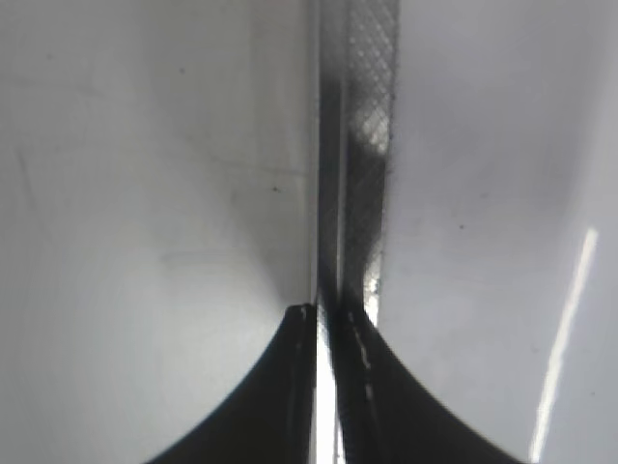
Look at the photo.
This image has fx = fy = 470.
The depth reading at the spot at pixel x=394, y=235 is 115 millimeters.
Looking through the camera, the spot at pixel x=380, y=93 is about 103 millimeters away.
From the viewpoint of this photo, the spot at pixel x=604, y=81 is 112 millimeters away.
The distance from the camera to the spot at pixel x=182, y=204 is 114 millimeters.
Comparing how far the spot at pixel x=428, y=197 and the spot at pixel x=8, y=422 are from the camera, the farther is the spot at pixel x=8, y=422.
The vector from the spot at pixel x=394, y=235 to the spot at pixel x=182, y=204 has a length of 52 millimeters.
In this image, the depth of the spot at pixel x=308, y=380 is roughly 97 millimeters.
